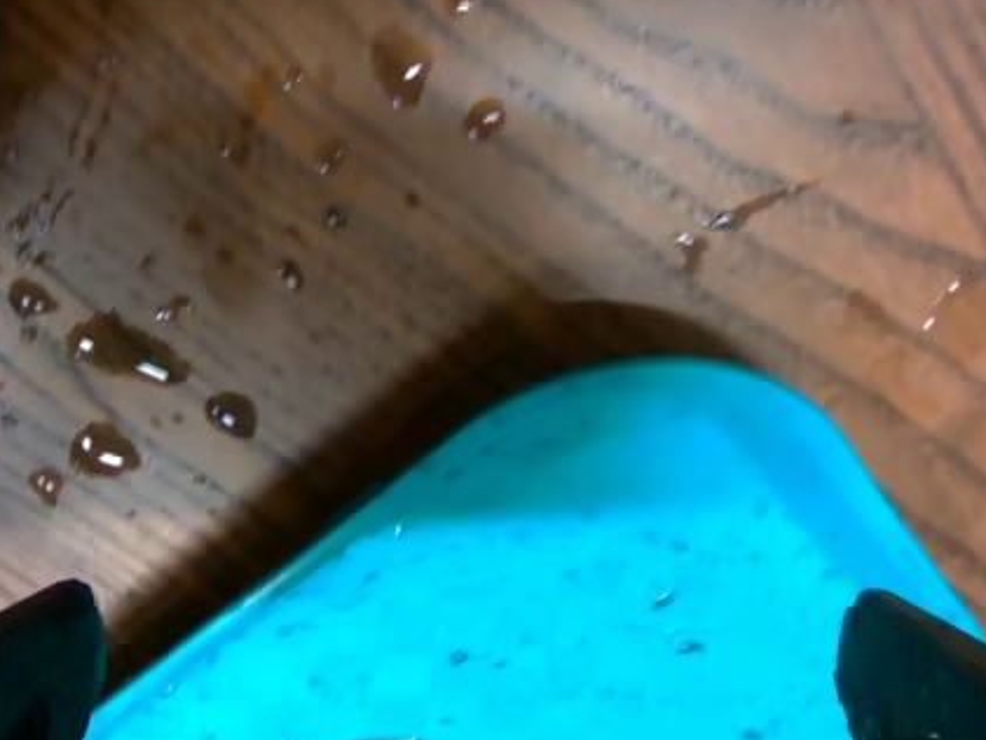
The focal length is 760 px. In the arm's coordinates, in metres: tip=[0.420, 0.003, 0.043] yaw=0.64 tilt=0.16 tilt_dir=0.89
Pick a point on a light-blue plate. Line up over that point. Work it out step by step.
Light-blue plate: at (565, 610)
Spot straight below the gripper: (431, 466)
Gap right in the picture ≈ 0.028 m
Gap up in the picture ≈ -0.042 m
Picture right, in the arm's axes = (cos(yaw), sin(yaw)) = (cos(0.64), sin(0.64)) = (0.802, 0.597)
Picture up, in the arm's axes = (-sin(yaw), cos(yaw)) = (-0.597, 0.802)
Move = gap right × picture right + gap up × picture up = 0.028 × (0.802, 0.597) + (-0.042) × (-0.597, 0.802) = (0.048, -0.017) m
New position = tip + move = (0.420, 0.003) + (0.048, -0.017) = (0.468, -0.014) m
Length of the move = √(0.048² + (-0.017)²) = 0.051 m
Lined up already (within 0.02 m)? 0.051 ≥ 0.02, so no
